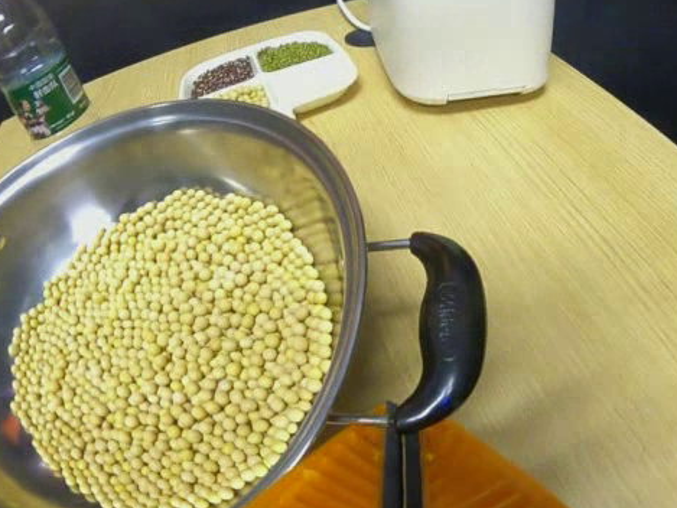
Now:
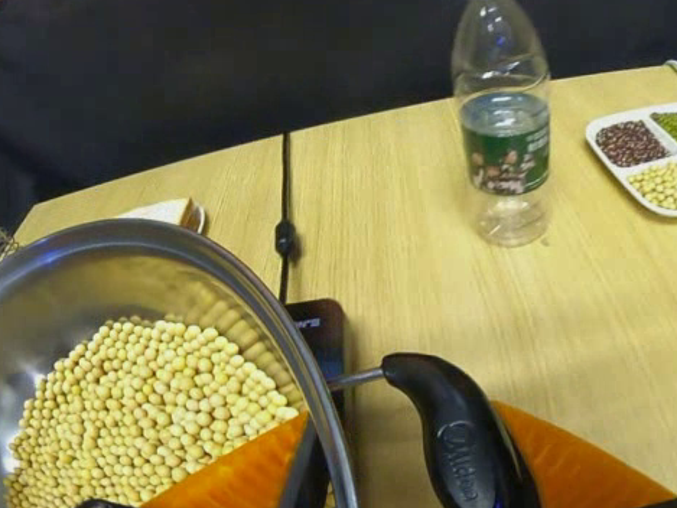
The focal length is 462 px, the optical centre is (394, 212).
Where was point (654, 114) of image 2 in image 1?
[265, 48]
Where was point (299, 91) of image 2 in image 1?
hidden
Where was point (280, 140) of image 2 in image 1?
out of view
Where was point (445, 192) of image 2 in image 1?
hidden
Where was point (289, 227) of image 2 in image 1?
out of view
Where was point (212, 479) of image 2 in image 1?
on the gripper
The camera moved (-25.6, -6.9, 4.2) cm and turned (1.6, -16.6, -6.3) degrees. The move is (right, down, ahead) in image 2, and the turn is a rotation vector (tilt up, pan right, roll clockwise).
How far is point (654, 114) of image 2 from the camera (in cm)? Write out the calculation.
Match in image 1: (265, 48)
Lens distortion: too large to triangulate
Estimated depth: about 41.3 cm
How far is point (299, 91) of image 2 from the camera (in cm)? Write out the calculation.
Match in image 1: hidden, so can't triangulate
Estimated depth: about 58.1 cm
